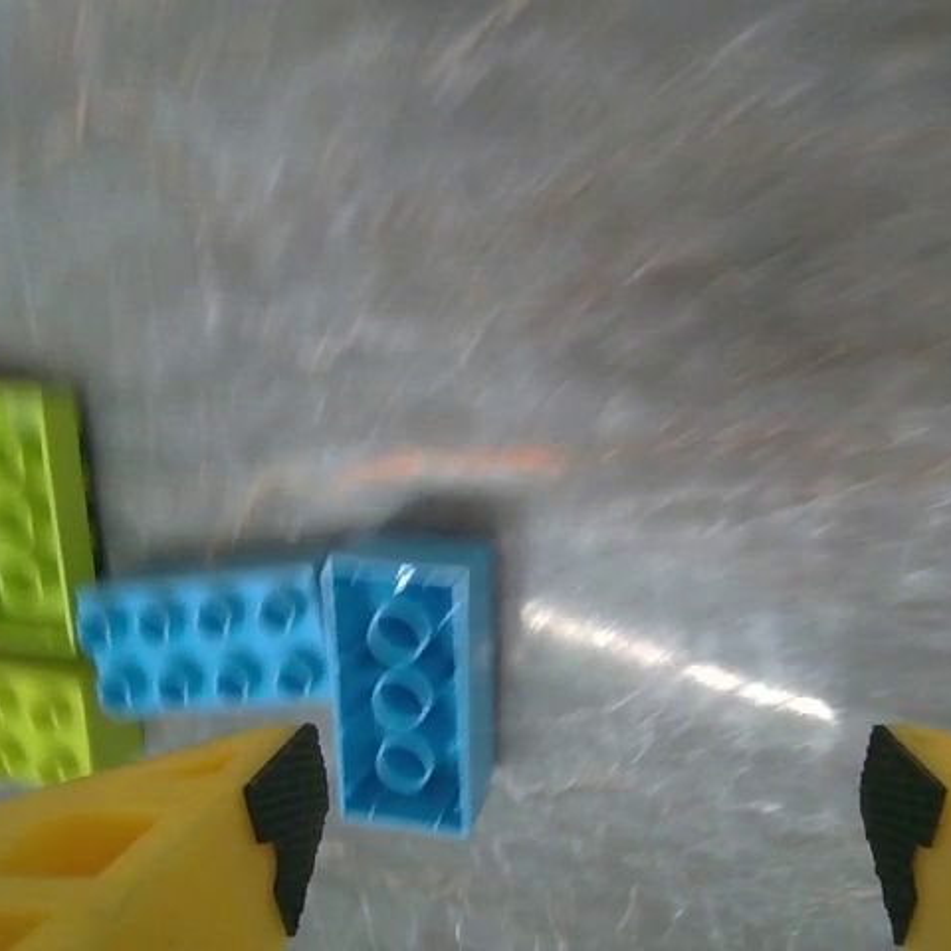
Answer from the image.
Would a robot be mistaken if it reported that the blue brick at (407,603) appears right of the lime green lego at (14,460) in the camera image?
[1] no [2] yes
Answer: [1]
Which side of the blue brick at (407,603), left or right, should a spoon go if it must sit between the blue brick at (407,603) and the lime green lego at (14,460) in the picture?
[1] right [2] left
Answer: [2]
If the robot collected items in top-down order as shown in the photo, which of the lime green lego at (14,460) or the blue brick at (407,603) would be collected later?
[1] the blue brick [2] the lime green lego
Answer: [1]
